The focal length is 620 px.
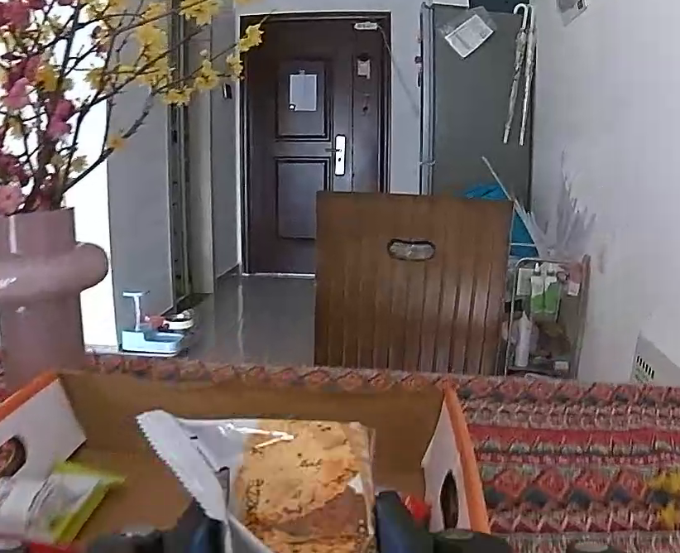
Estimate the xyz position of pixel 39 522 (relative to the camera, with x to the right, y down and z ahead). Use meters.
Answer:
(-0.174, 0.139, 0.305)

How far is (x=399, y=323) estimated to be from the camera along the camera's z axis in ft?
4.003

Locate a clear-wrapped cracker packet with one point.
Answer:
(298, 492)

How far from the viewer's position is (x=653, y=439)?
51.8 centimetres

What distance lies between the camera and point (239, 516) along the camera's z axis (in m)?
0.115

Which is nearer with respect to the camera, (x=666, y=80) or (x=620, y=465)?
(x=620, y=465)

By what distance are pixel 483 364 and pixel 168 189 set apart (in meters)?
2.723

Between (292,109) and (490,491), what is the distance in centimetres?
452.9

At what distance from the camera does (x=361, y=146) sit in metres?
4.758

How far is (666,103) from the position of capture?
52.23 inches

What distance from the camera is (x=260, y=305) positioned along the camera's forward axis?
3.968m

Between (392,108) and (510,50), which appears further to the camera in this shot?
(392,108)

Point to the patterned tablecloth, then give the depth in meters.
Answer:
[668, 549], 0.349 meters

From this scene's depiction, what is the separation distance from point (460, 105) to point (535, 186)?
54.8 cm

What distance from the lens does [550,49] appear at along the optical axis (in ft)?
8.249

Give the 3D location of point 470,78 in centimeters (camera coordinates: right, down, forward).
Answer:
(65.5, -100.3, 294.0)

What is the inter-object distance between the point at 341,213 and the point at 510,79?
206.5cm

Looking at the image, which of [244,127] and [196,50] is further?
[244,127]

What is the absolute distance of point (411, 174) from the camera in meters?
4.669
